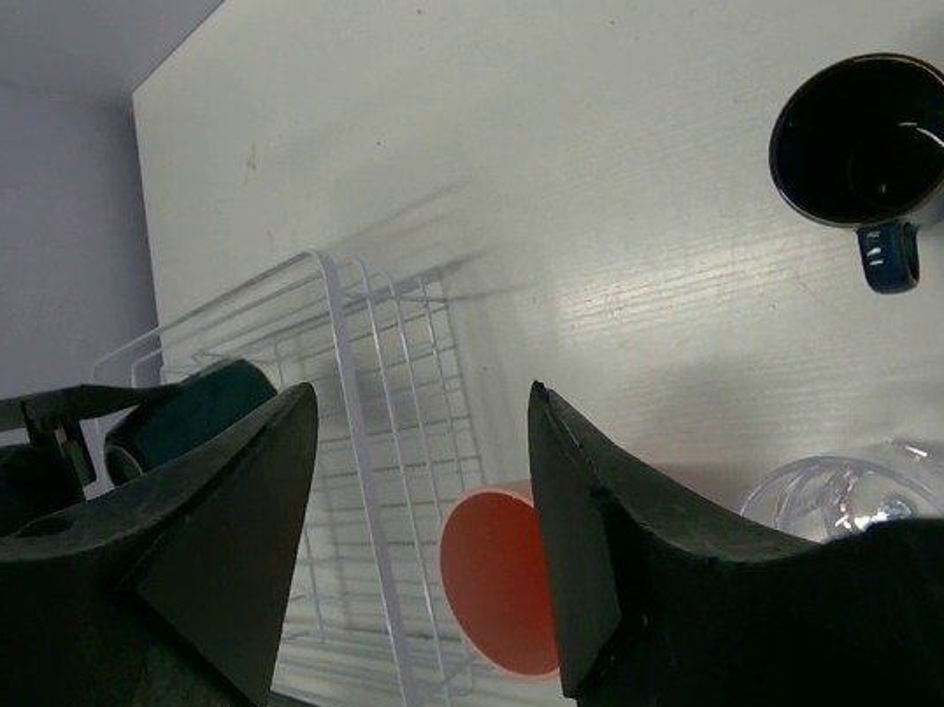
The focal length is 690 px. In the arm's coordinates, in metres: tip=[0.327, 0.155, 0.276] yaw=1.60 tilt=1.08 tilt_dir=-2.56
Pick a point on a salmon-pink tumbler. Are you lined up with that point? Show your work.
Salmon-pink tumbler: pixel (490, 551)
Spot straight below the gripper: (815, 347)
Gap right in the picture ≈ -0.122 m
Gap up in the picture ≈ -0.105 m
Picture right, in the arm's axes = (cos(yaw), sin(yaw)) = (cos(1.60), sin(1.60)) = (-0.029, 1.000)
Picture up, in the arm's axes = (-sin(yaw), cos(yaw)) = (-1.000, -0.029)
Move = gap right · picture right + gap up · picture up = -0.122 · (-0.029, 1.000) + (-0.105) · (-1.000, -0.029) = (0.109, -0.119) m
Goal = tip + move = (0.327, 0.155) + (0.109, -0.119) = (0.436, 0.036) m
Distance to move = √(0.109² + (-0.119)²) = 0.161 m
Lined up (within 0.02 m)? 0.161 ≥ 0.02, so no
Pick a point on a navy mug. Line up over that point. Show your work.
Navy mug: pixel (876, 146)
Spot straight below the gripper: (815, 347)
Gap right in the picture ≈ 0.028 m
Gap up in the picture ≈ 0.092 m
Picture right, in the arm's axes = (cos(yaw), sin(yaw)) = (cos(1.60), sin(1.60)) = (-0.029, 1.000)
Picture up, in the arm's axes = (-sin(yaw), cos(yaw)) = (-1.000, -0.029)
Move = gap right · picture right + gap up · picture up = 0.028 · (-0.029, 1.000) + 0.092 · (-1.000, -0.029) = (-0.093, 0.025) m
Goal = tip + move = (0.327, 0.155) + (-0.093, 0.025) = (0.234, 0.180) m
Distance to move = √((-0.093)² + 0.025²) = 0.096 m
Lined up before the move (within 0.02 m)? 0.096 ≥ 0.02, so no
